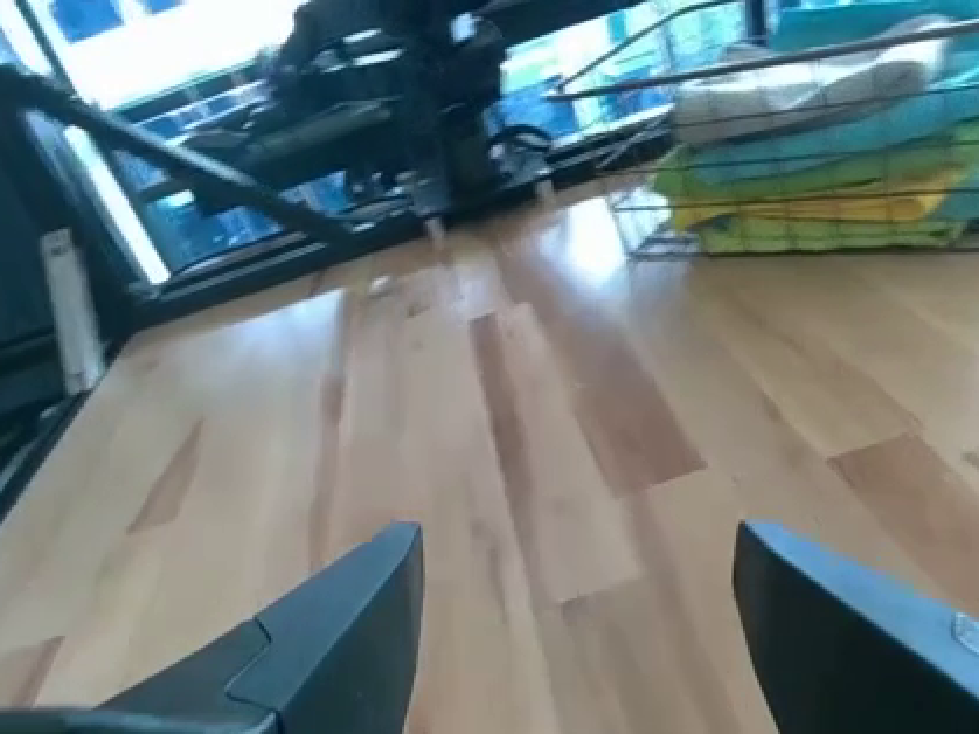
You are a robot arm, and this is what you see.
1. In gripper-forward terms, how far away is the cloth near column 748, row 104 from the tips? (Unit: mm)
That'd be 369 millimeters.
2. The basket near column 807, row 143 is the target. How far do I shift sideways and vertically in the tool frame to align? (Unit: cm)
It's 15.2 centimeters to the right and 5.5 centimeters up.
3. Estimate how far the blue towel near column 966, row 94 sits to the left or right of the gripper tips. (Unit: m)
Estimate: 0.219 meters to the right.
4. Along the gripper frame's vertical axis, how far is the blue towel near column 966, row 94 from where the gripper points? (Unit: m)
Move 0.080 meters up.
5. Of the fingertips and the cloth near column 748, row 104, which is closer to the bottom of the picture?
The fingertips are nearer the bottom of the picture than the cloth near column 748, row 104.
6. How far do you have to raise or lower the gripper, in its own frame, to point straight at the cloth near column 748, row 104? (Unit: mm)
The TCP, moving up or down in the tool frame to center on the cloth near column 748, row 104, needs to go 76 millimeters up.
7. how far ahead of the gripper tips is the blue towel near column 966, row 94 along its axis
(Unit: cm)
32.7 centimeters more.
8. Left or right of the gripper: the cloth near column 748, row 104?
Right, judging by the image.
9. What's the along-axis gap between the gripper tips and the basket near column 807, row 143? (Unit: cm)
I'd say 36.2 centimeters.
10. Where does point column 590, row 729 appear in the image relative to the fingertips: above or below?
Point column 590, row 729 appears below the fingertips in the image.
